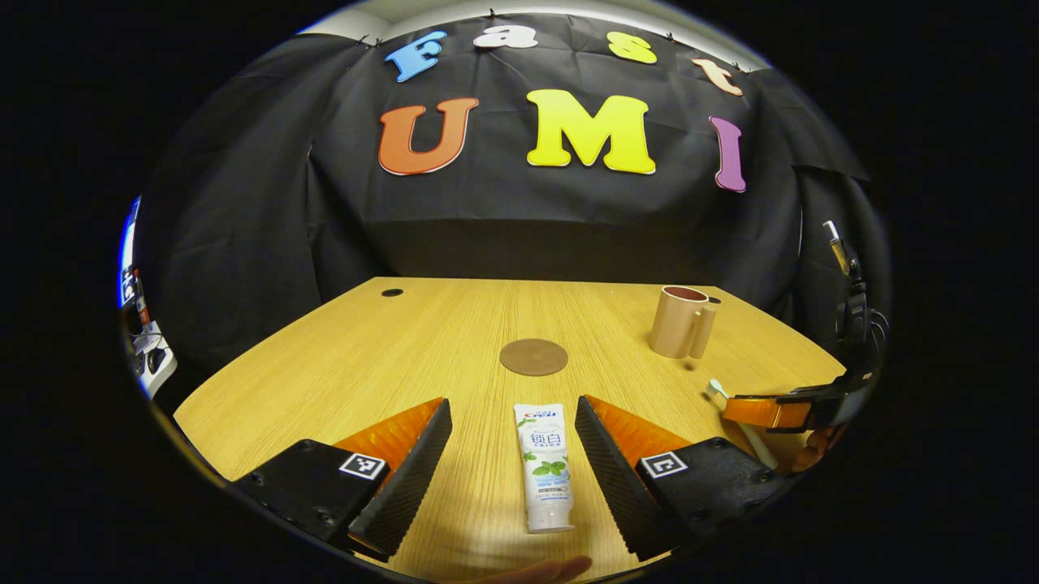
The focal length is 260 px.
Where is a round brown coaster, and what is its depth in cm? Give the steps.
Position in the image: (532, 355)
Edge pixels: (499, 357), (566, 357)
Apparent span = 566 - 499 = 67 px
Physical span ~ 8.9 cm
Distance from the camera = focal length * physical span / apparent span = 260 * 8.9 / 67 = 34.5 cm
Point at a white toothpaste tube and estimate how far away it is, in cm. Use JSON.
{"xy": [539, 418], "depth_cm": 21.3}
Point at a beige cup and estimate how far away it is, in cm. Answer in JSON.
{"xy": [683, 323], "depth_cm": 29.3}
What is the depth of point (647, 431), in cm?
9.7
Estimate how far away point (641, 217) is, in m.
0.599
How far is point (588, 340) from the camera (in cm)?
38.1
